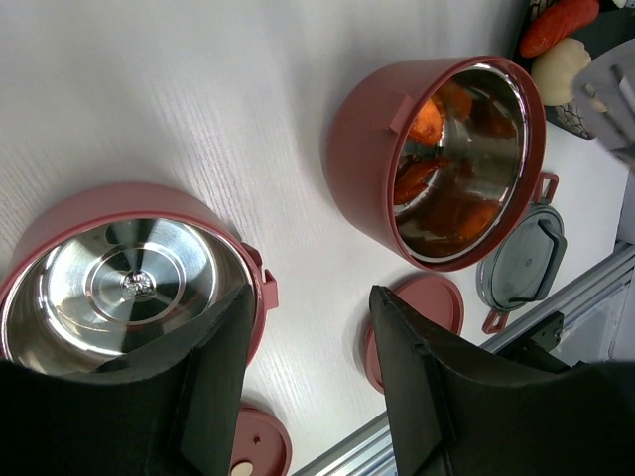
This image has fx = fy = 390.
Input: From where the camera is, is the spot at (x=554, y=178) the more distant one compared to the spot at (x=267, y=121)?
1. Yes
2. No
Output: 1
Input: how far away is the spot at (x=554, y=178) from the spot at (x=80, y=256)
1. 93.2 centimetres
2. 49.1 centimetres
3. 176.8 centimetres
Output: 2
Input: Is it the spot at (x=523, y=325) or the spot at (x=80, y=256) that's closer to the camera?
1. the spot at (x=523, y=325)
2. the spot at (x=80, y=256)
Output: 2
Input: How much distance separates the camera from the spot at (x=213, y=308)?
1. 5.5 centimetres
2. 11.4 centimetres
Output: 2
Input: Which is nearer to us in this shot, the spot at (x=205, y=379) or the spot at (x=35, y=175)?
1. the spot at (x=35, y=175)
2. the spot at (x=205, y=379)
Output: 2
